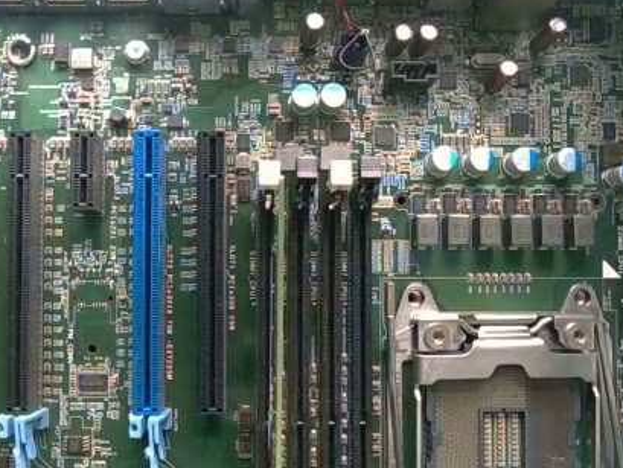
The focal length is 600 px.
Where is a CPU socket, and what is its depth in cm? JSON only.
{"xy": [504, 448], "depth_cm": 19.6}
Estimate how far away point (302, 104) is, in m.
0.19
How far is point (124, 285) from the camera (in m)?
0.20
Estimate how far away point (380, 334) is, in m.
0.20
